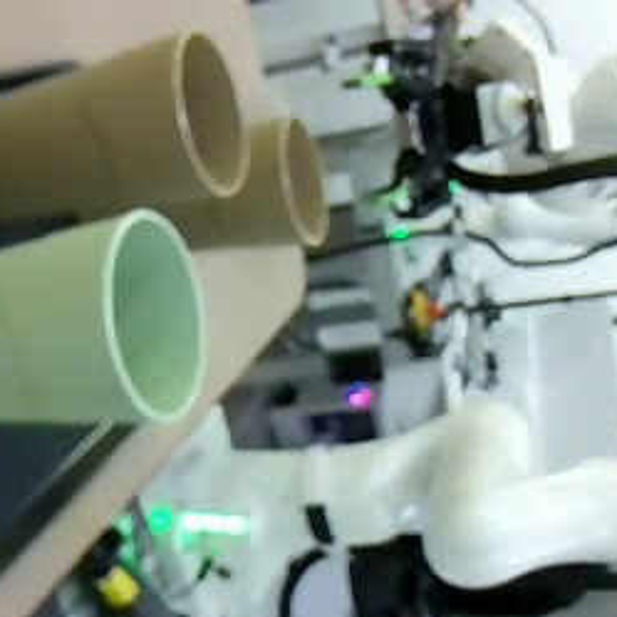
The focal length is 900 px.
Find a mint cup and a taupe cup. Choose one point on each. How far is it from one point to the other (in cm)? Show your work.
Mint cup: at (70, 325), depth ~ 33.1 cm
Taupe cup: at (137, 127), depth ~ 41.4 cm
Difference in the image plane ~ 9.7 cm
Depth difference = 41.4 - 33.1 = 8.3 cm
Straight-line distance = sqrt(difference in the image plane**2 + depth difference**2) = sqrt(9.7**2 + 8.3**2) = 12.8 cm
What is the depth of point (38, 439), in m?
0.552
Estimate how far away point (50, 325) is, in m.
0.335
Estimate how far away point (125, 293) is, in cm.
40.5
